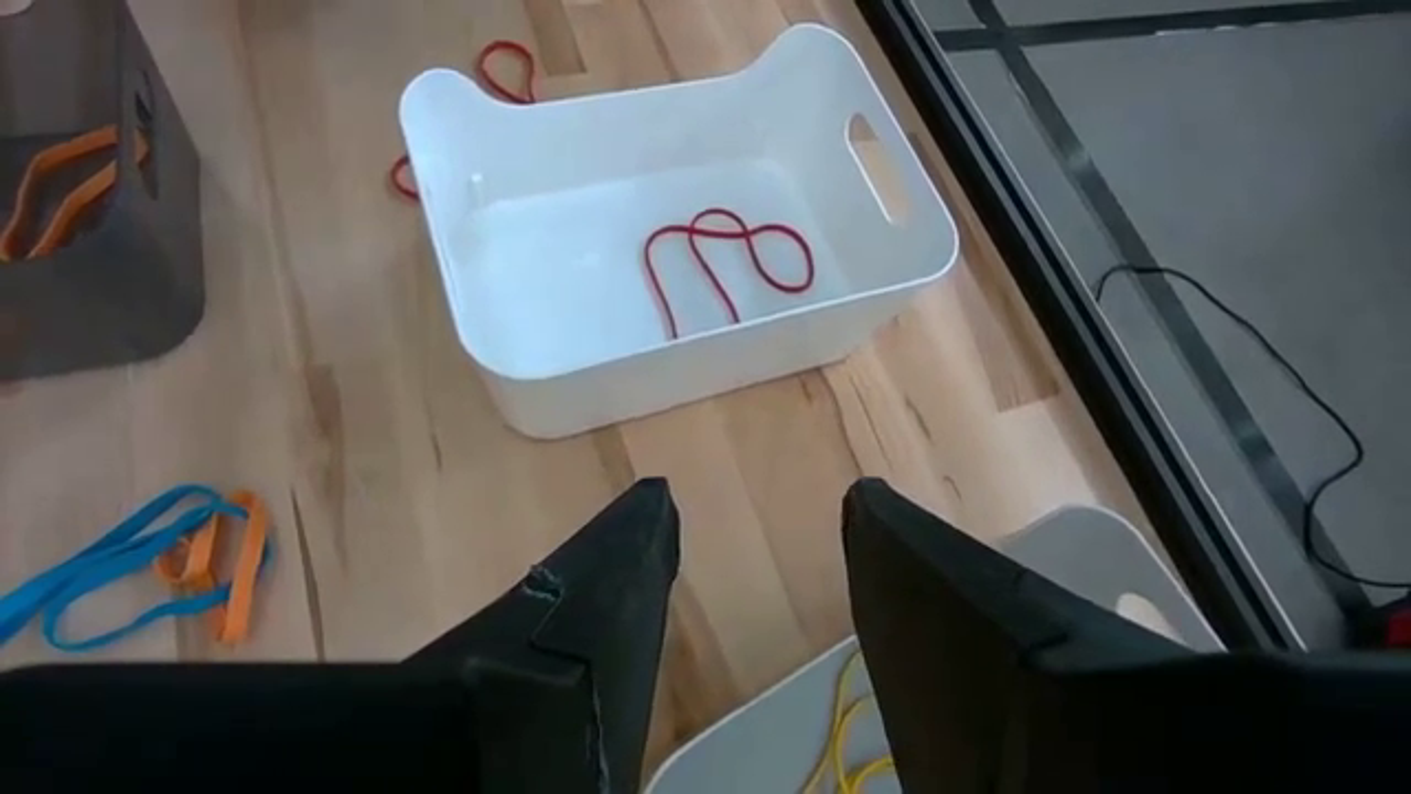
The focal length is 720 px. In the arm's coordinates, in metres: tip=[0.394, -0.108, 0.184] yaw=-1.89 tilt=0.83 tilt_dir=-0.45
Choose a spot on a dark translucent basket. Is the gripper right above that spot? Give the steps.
Dark translucent basket: pixel (104, 298)
Spot straight below the gripper: (662, 660)
Error right in the picture ≈ -0.205 m
Error up in the picture ≈ 0.108 m
Picture right, in the arm's axes = (cos(yaw), sin(yaw)) = (cos(-1.89), sin(-1.89)) = (-0.314, -0.949)
Picture up, in the arm's axes = (-sin(yaw), cos(yaw)) = (0.949, -0.314)
Move = error right × picture right + error up × picture up = -0.205 × (-0.314, -0.949) + 0.108 × (0.949, -0.314) = (0.167, 0.161) m
Goal = tip + move = (0.394, -0.108) + (0.167, 0.161) = (0.561, 0.053) m
Length of the move = √(0.167² + 0.161²) = 0.232 m
Lined up (within 0.02 m)? 0.232 ≥ 0.02, so no
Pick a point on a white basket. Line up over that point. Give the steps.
White basket: pixel (556, 177)
Spot straight below the gripper: (662, 660)
Error right in the picture ≈ -0.060 m
Error up in the picture ≈ 0.213 m
Picture right, in the arm's axes = (cos(yaw), sin(yaw)) = (cos(-1.89), sin(-1.89)) = (-0.314, -0.949)
Picture up, in the arm's axes = (-sin(yaw), cos(yaw)) = (0.949, -0.314)
Move = error right × picture right + error up × picture up = -0.060 × (-0.314, -0.949) + 0.213 × (0.949, -0.314) = (0.221, -0.010) m
Goal = tip + move = (0.394, -0.108) + (0.221, -0.010) = (0.615, -0.118) m
Length of the move = √(0.221² + (-0.010)²) = 0.221 m
Lined up already (within 0.02 m)? 0.221 ≥ 0.02, so no
